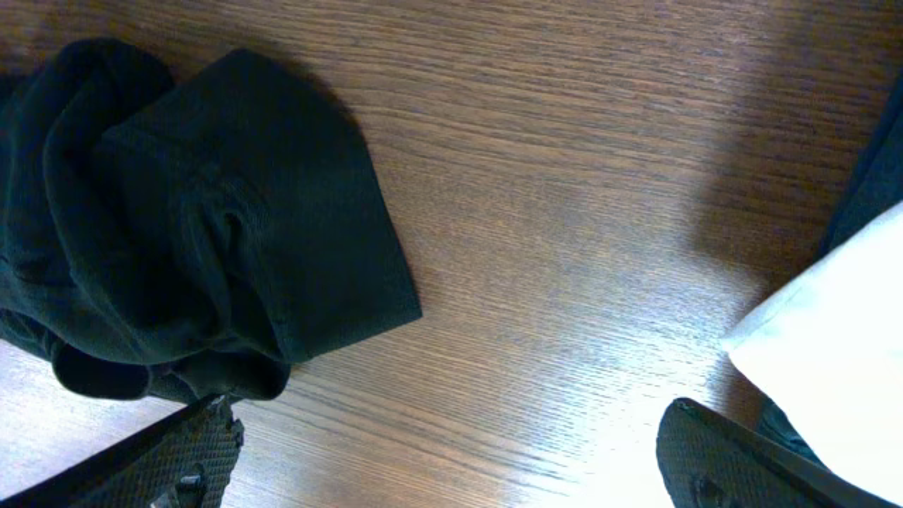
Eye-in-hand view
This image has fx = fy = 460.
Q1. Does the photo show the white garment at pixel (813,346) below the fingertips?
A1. nope

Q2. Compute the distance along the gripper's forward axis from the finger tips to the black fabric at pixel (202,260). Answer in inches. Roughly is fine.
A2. 4 inches

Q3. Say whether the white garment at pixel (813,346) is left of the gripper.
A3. nope

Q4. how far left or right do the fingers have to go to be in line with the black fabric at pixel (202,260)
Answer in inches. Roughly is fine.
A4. left: 4 inches

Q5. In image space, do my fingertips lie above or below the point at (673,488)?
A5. above

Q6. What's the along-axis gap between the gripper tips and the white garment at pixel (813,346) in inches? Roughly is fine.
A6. 2 inches

